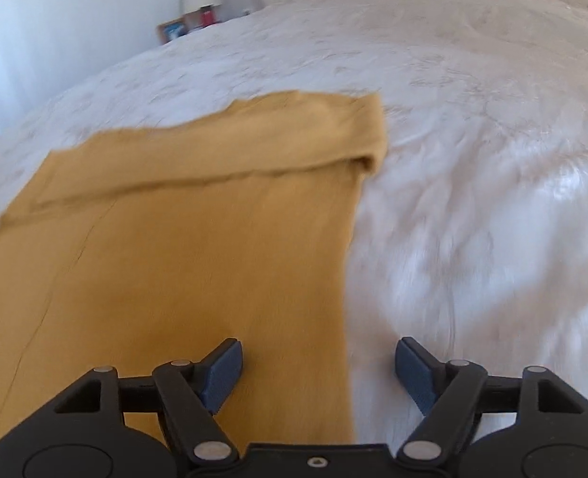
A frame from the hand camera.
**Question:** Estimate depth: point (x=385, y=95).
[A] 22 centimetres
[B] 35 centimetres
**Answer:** [B] 35 centimetres

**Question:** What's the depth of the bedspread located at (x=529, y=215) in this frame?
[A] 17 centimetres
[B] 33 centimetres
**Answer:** [A] 17 centimetres

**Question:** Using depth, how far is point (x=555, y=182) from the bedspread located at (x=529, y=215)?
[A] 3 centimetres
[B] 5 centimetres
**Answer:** [B] 5 centimetres

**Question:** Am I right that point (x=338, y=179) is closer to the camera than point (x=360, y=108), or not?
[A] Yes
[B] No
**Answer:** [A] Yes

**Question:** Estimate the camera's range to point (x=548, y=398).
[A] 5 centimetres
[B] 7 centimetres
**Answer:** [B] 7 centimetres

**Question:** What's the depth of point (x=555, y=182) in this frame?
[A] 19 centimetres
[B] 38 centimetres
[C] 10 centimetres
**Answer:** [A] 19 centimetres

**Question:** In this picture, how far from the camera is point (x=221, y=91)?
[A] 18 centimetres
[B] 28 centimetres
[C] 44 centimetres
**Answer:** [C] 44 centimetres

